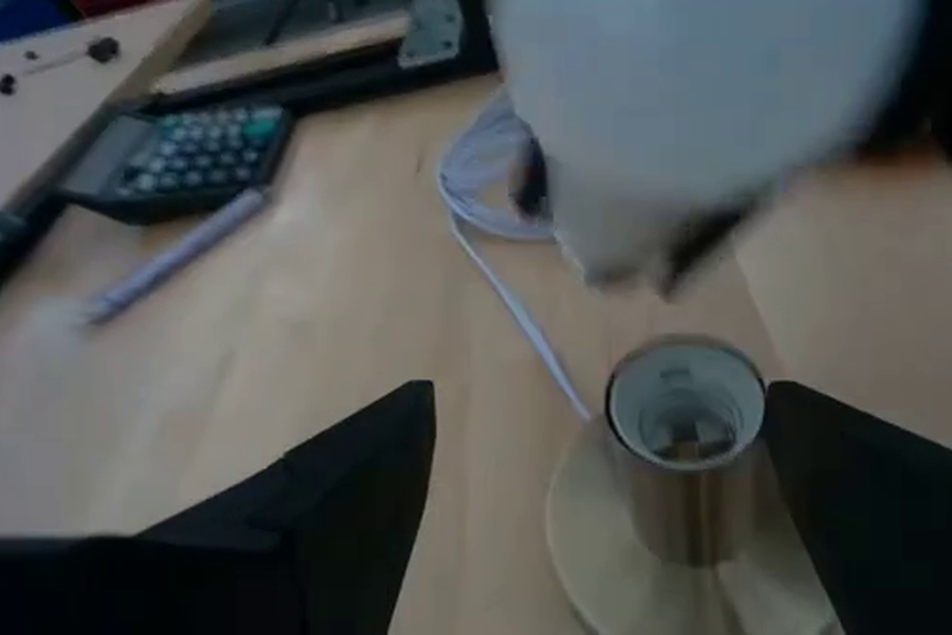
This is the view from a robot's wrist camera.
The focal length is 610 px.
In the pointing direction, the distance still to close between the jaws and the open socket at (684, 437) is 3.3 centimeters.
In the gripper's frame, the open socket at (684, 437) sits relative to its pointing line, up or down, at 2.7 centimeters down.
